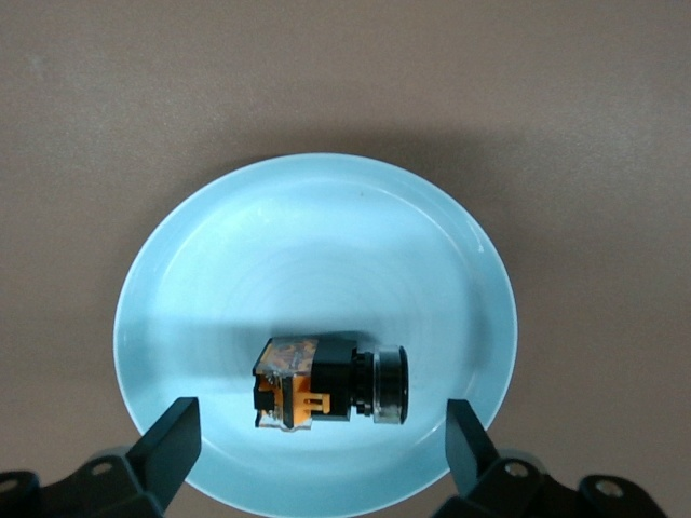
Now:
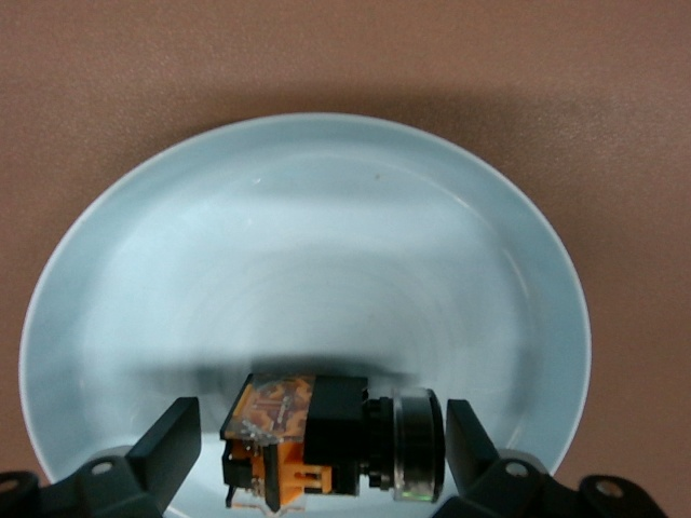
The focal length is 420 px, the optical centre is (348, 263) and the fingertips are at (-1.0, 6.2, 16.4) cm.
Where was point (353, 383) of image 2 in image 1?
[345, 344]
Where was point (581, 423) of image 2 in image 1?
[513, 376]
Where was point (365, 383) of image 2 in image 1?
[354, 344]
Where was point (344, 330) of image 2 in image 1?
[339, 305]
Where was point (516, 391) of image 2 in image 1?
[468, 352]
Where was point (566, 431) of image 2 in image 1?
[503, 381]
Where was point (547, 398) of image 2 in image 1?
[490, 357]
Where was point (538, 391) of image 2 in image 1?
[482, 352]
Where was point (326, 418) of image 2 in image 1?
[326, 363]
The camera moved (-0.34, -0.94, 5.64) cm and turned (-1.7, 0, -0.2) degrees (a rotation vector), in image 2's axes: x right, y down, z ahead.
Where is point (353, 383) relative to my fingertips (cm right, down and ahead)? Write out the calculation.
In image 1: (345, 344)
Lens distortion: small
With the camera's turn undone = (345, 344) rotated by (1.7, 0, 0.2) degrees = (345, 331)
Shift in y = 331 − 383 = -52 px
Pixels from centre = 331 − 263 = 68 px
Depth = (focal length × move down − pixels from centre × move ahead) / shift = (420 × (-0.94) − 68 × 5.64) / (-52) = (-394.8 − 383.52) / (-52) = -778.32 / (-52) = 15.0 cm
Right of the camera = (x − centre x) × depth / focal length = (353 − 348) × 15.0 / 420 = 0.2 cm
Down from the camera = (y − centre y) × depth / focal length = (383 − 263) × 15.0 / 420 = 4.3 cm
From the fingertips = (right, down, depth) − fingertips = (0.2, 4.3, 15.0) − (-1.0, 6.2, 16.4) = (1.2, -1.9, -1.4) cm
If I closed now, would that point be between the fingertips? no
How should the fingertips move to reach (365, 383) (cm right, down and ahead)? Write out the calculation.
In image 1: (354, 344)
Lens distortion: small
With the camera's turn undone = (354, 344) rotated by (1.7, 0, 0.2) degrees = (354, 331)
Shift in y = 331 − 383 = -52 px
Pixels from centre = 331 − 263 = 68 px
Depth = (focal length × move down − pixels from centre × move ahead) / shift = (420 × (-0.94) − 68 × 5.64) / (-52) = (-394.8 − 383.52) / (-52) = -778.32 / (-52) = 15.0 cm
Right of the camera = (x − centre x) × depth / focal length = (365 − 348) × 15.0 / 420 = 0.6 cm
Down from the camera = (y − centre y) × depth / focal length = (383 − 263) × 15.0 / 420 = 4.3 cm
From the fingertips = (right, down, depth) − fingertips = (0.6, 4.3, 15.0) − (-1.0, 6.2, 16.4) = (1.6, -1.9, -1.4) cm
If I closed now, would that point be between the fingertips? no
